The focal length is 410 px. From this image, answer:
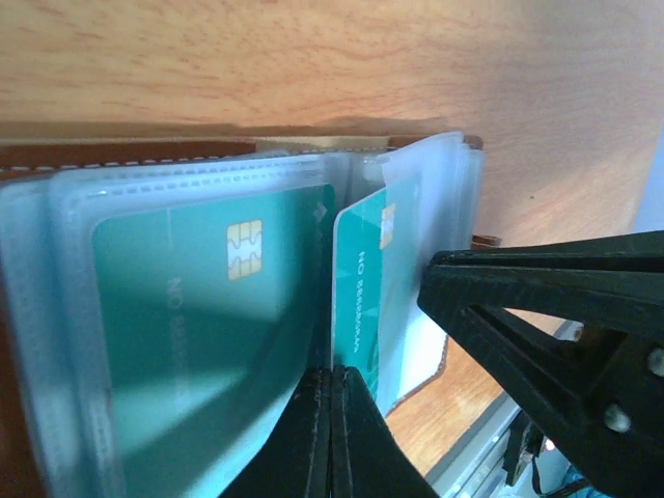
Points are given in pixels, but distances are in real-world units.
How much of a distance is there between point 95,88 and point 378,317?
0.084m

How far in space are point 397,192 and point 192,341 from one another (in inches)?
2.53

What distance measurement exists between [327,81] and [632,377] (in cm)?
11.0

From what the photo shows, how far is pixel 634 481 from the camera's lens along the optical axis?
10.8 centimetres

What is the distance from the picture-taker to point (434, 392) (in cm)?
19.5

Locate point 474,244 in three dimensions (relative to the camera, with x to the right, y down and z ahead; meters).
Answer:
(0.059, -0.001, 0.164)

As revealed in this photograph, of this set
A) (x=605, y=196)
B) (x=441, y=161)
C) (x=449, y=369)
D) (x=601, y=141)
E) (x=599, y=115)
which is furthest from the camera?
(x=605, y=196)

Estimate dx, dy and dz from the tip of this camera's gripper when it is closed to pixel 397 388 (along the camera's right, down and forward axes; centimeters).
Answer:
(2.5, 1.8, 5.2)

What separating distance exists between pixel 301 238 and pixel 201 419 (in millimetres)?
42

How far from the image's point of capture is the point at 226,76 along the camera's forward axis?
0.256ft

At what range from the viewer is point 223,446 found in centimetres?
8.7

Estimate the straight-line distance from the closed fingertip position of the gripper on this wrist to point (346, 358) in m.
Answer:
0.012

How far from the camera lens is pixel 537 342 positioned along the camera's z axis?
0.138 m

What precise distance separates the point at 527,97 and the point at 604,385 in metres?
0.125

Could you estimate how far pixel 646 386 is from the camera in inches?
4.13

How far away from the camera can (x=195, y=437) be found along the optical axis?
0.081 meters

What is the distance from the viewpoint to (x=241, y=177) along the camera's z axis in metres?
0.074

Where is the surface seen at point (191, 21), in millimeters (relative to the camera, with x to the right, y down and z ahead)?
(-24, -39, 71)

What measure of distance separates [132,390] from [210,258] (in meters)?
0.026

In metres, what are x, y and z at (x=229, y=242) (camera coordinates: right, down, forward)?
(-0.018, -0.001, 0.076)

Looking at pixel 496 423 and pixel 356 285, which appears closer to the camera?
pixel 356 285

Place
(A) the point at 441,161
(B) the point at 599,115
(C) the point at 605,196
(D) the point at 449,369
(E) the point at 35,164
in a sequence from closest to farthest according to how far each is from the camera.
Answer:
1. (E) the point at 35,164
2. (A) the point at 441,161
3. (D) the point at 449,369
4. (B) the point at 599,115
5. (C) the point at 605,196

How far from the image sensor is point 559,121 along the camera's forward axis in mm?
218

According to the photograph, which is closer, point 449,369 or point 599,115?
point 449,369

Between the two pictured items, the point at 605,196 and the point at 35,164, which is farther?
the point at 605,196

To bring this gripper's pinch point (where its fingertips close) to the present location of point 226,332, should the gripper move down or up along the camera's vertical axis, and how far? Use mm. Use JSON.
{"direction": "up", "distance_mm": 17}

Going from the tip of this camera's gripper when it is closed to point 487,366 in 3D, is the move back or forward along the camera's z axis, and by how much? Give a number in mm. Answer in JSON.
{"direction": "forward", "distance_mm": 33}
